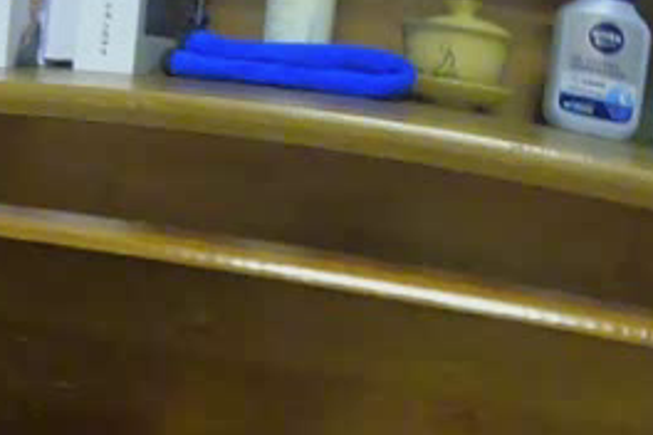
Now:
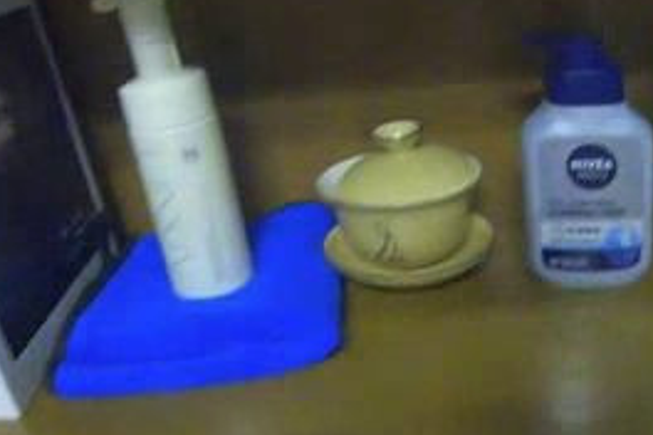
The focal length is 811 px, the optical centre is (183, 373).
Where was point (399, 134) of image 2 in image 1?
[463, 4]
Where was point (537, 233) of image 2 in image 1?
[558, 81]
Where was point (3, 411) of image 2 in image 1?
[119, 66]
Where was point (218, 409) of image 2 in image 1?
[304, 101]
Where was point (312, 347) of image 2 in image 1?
[394, 83]
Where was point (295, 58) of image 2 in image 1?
out of view
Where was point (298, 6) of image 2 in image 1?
out of view
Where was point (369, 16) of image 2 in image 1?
out of view
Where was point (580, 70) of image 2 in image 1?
out of view
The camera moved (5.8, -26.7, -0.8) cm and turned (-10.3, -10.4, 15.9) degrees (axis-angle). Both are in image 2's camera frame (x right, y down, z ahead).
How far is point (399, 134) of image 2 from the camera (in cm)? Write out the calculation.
In image 1: (463, 4)
Lens distortion: too large to triangulate
Estimated depth ≈ 37.0 cm
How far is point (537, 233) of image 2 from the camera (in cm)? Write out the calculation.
In image 1: (558, 81)
Lens distortion: too large to triangulate
Estimated depth ≈ 35.2 cm
